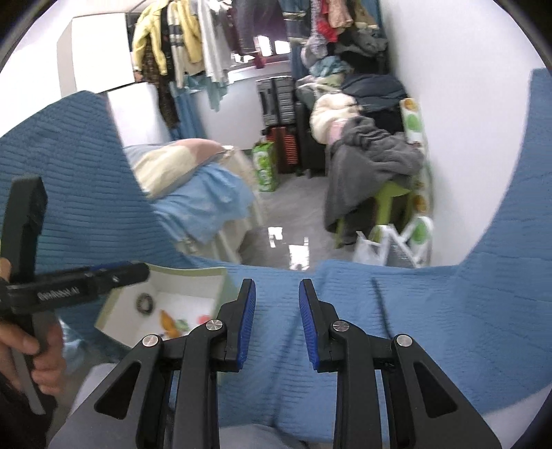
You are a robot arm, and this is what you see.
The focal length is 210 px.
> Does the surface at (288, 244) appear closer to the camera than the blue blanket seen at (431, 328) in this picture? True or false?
False
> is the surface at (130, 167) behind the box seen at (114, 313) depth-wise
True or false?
True
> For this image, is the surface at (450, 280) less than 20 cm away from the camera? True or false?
False
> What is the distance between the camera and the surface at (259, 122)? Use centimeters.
I'd say 205.1 cm.
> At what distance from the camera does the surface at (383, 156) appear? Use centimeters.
It's about 60.1 cm away.
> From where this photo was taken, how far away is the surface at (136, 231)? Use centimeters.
The surface at (136, 231) sits about 40.2 cm away.
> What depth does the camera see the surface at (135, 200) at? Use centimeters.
Around 39.7 cm.
